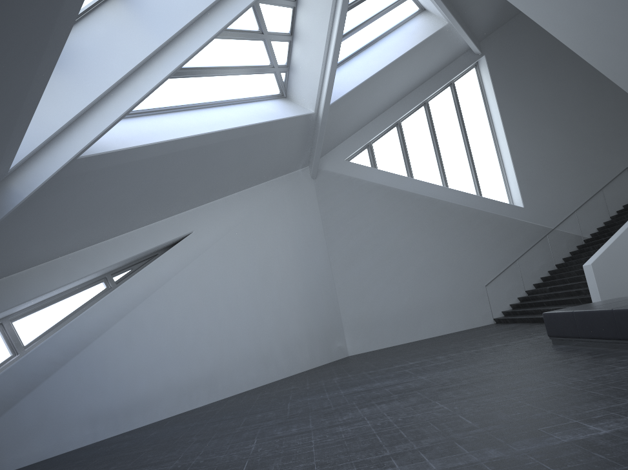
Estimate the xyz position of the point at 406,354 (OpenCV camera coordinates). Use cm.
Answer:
(226, 291, 1392)

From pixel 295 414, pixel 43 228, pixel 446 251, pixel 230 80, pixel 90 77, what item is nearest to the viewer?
pixel 295 414

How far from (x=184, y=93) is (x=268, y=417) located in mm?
7396

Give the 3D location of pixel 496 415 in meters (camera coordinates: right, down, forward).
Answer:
(1.73, 1.72, 5.42)

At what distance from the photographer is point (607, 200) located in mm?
21407

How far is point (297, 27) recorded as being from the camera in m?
14.8

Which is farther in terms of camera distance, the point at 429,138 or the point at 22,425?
the point at 429,138

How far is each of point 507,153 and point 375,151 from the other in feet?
16.4

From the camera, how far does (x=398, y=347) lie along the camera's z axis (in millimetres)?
16581

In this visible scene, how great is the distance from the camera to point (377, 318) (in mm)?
17732

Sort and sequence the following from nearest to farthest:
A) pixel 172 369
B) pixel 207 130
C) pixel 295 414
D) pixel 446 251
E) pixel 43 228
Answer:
pixel 295 414, pixel 43 228, pixel 172 369, pixel 207 130, pixel 446 251

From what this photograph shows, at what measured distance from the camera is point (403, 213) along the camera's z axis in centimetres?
1874

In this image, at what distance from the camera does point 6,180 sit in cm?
794

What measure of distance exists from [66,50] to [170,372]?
19.6 feet

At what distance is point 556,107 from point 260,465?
20.2 m

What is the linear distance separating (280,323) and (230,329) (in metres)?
2.04

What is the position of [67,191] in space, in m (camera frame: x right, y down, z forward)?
(-3.96, -0.69, 9.22)

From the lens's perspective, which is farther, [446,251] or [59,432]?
[446,251]

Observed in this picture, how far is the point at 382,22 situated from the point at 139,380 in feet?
42.9

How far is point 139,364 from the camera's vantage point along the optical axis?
407 inches

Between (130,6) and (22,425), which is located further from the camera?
(130,6)

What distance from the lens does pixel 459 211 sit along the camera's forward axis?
19.4 m

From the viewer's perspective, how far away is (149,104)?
11589 millimetres
